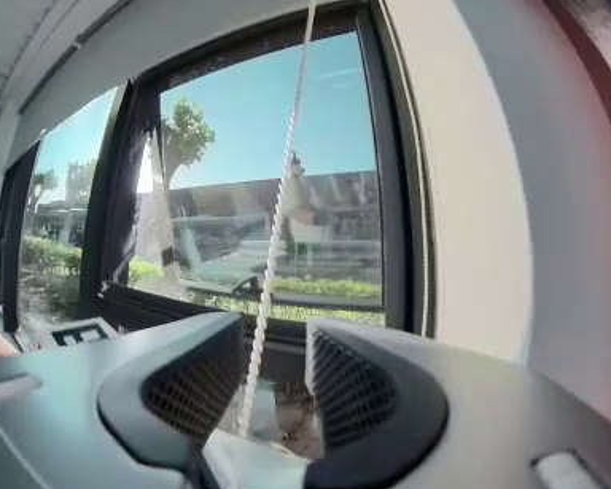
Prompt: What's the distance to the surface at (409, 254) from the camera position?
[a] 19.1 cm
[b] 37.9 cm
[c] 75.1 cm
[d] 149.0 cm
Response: [b]

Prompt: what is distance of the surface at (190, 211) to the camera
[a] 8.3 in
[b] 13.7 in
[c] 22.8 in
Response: [c]

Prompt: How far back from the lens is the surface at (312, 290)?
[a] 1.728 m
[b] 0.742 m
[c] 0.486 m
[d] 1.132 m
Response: [c]

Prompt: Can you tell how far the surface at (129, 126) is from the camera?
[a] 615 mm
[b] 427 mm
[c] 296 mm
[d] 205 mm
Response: [a]

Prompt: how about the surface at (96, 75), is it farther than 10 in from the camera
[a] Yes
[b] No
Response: [a]

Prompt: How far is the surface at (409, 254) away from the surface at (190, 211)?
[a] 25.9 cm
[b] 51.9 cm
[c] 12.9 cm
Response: [b]

